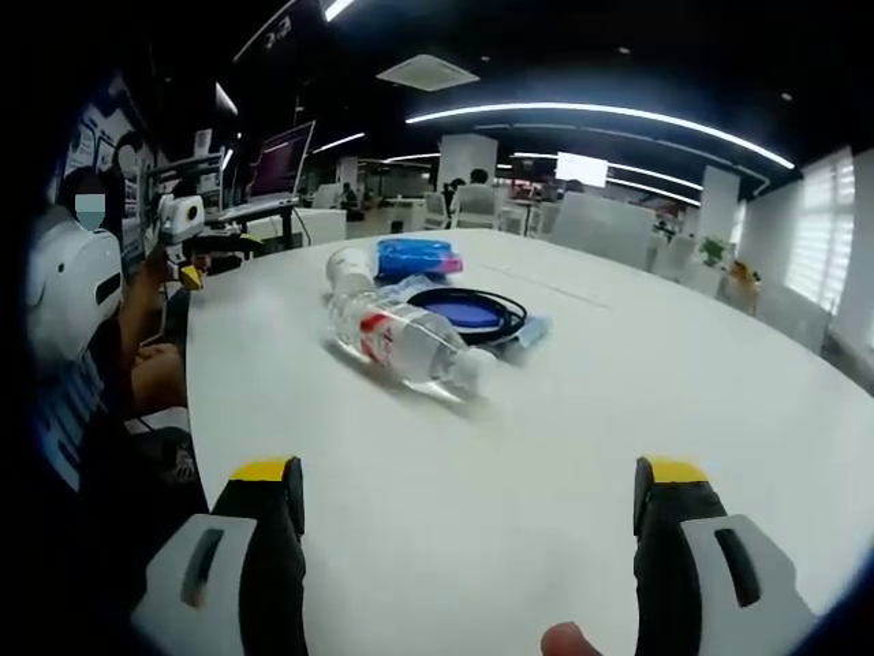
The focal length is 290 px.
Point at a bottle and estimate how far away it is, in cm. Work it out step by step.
Location: (404, 338)
Endpoints: (393, 373), (423, 309)
Size in the image = sqrt((423 - 393)^2 + (373 - 309)^2) = 71 px
Real size: about 5.9 cm
Distance = focal length * real size / size in the image = 290 * 5.9 / 71 = 24.1 cm
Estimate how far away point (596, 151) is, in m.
4.126
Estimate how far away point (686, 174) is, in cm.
367.3
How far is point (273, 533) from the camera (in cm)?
5.1
